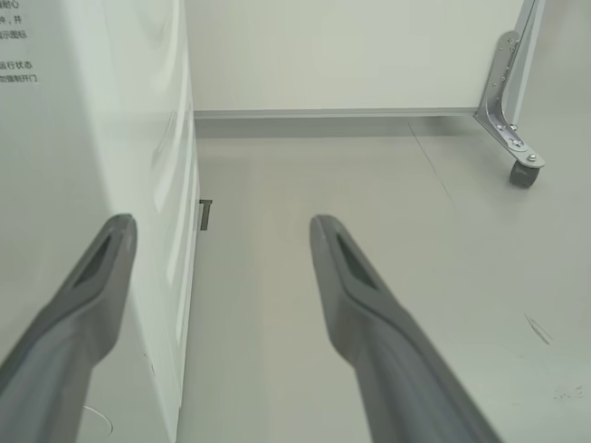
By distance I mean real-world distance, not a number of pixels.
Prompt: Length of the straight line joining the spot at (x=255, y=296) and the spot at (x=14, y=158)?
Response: 45.6 centimetres

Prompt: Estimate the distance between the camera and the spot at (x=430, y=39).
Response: 85.0 centimetres

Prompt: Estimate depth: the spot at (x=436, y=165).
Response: 93.9 centimetres

